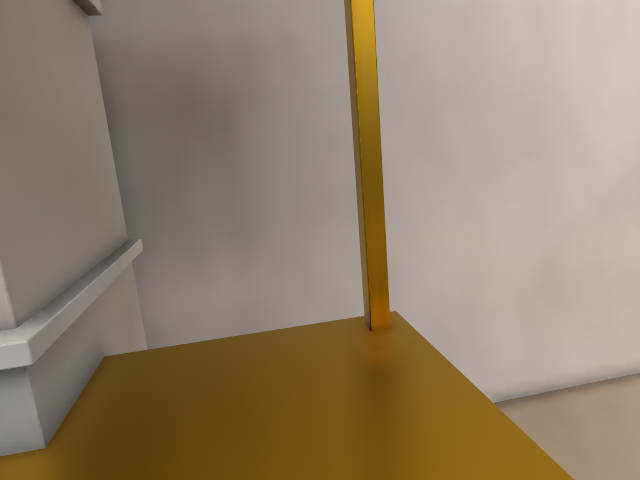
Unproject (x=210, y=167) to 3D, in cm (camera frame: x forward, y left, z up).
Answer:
(74.9, 19.1, 12.6)

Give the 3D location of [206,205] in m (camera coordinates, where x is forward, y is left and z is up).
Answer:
(0.760, 0.200, 0.061)

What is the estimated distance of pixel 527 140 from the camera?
2.815 ft

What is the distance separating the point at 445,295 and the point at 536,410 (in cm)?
32.8

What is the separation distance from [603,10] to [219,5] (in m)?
0.732

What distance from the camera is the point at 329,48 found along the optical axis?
75.1 cm

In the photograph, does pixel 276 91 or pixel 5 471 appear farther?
pixel 276 91

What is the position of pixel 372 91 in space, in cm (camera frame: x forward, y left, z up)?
(46.8, -5.7, 16.1)

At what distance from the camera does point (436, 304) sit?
88.7 cm

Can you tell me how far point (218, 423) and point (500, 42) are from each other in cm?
81.0

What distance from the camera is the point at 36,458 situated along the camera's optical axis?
34.1cm

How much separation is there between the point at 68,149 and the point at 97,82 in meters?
0.195

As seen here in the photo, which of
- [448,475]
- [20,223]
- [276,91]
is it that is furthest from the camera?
[276,91]

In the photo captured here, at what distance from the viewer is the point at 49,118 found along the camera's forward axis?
0.441 meters

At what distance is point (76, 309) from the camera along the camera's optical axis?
400 millimetres

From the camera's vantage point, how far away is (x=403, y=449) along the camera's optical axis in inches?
12.48

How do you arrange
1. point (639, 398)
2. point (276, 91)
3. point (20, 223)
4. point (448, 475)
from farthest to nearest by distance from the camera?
point (639, 398), point (276, 91), point (20, 223), point (448, 475)

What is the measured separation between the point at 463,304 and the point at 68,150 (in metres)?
0.754

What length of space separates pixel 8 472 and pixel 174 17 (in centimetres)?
65.0

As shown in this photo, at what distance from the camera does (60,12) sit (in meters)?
0.509

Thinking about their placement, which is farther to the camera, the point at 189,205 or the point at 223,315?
the point at 223,315

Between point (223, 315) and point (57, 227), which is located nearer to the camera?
point (57, 227)

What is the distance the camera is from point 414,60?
78.4 centimetres
